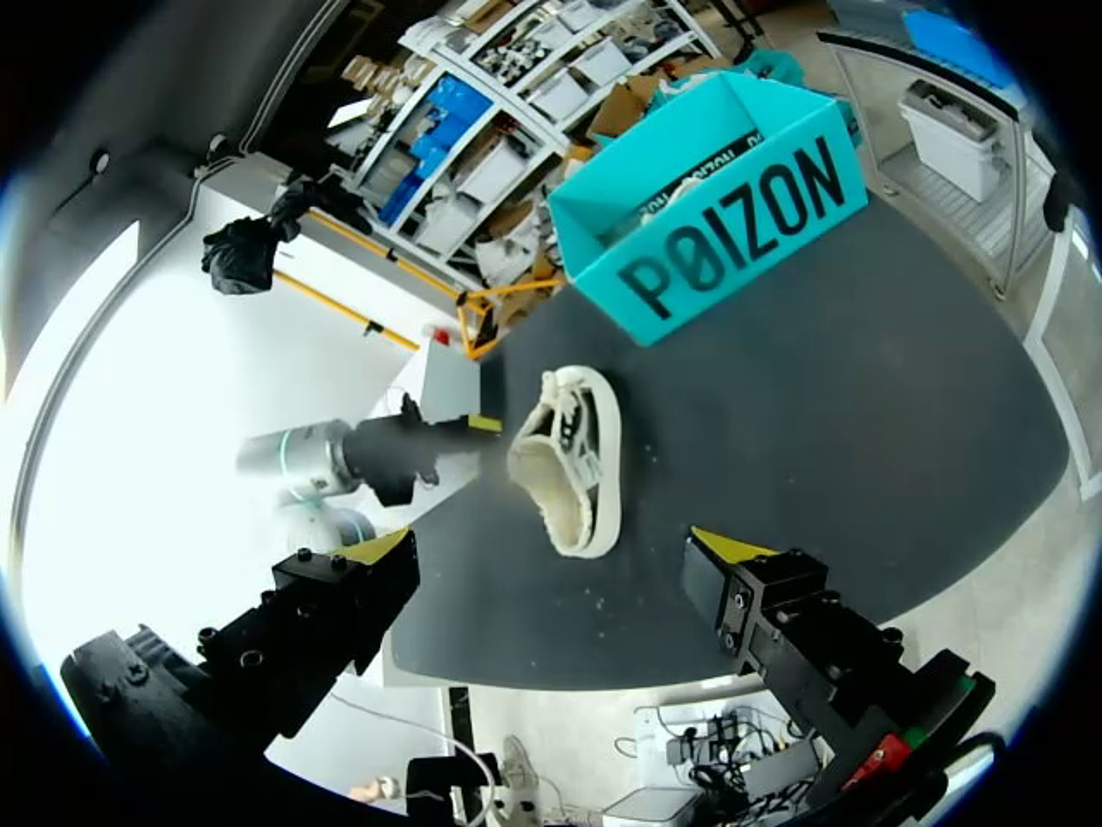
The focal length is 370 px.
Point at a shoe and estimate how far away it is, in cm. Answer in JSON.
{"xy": [572, 453], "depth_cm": 40.0}
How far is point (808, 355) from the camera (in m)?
0.308
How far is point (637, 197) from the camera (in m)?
0.548
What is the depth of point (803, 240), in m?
0.332
